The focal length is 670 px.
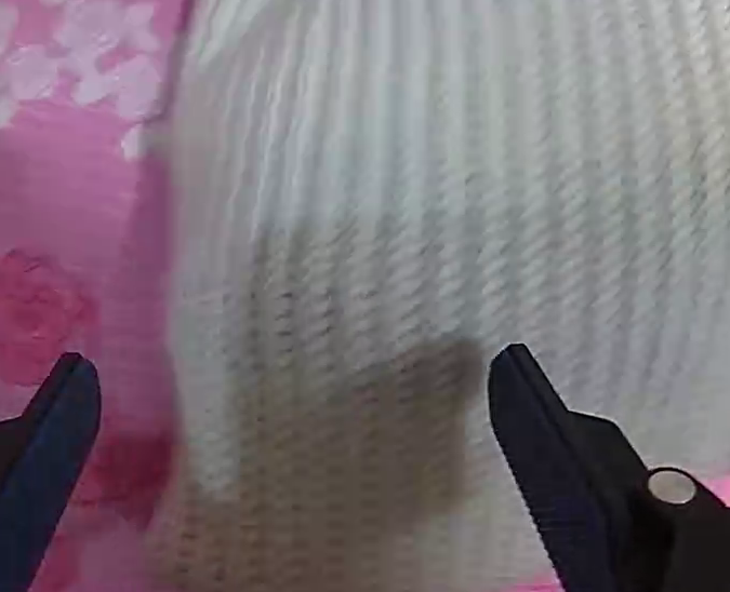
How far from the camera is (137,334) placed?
20.2 centimetres

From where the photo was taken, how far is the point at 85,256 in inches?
7.78

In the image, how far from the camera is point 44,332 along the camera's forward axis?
186 millimetres

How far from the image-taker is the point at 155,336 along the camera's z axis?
0.674 feet

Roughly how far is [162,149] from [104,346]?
7.1 cm

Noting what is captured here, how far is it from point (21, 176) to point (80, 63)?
4.8 centimetres

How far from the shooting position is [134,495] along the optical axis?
19.1 centimetres

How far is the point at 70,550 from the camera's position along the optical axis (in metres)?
0.178

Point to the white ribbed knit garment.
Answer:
[508, 166]

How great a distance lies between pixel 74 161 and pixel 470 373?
14.4cm

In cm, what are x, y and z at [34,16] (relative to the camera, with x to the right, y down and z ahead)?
(-11.7, -9.6, 20.0)

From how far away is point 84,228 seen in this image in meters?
0.199

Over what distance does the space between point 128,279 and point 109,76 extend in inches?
2.88

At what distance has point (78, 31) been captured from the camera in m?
0.208

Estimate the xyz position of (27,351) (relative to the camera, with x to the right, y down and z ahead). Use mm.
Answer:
(-100, 20, 182)
